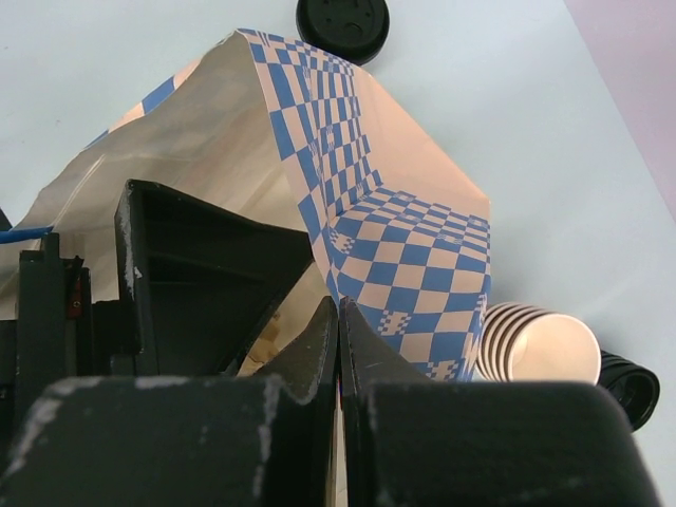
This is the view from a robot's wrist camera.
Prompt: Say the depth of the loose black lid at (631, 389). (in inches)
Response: About 18.8 inches.

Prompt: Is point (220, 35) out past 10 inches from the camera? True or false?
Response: True.

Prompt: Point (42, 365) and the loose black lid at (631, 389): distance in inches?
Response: About 22.5 inches.

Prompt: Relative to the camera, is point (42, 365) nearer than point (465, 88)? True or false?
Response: True.

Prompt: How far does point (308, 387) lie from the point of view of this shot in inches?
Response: About 2.8 inches.

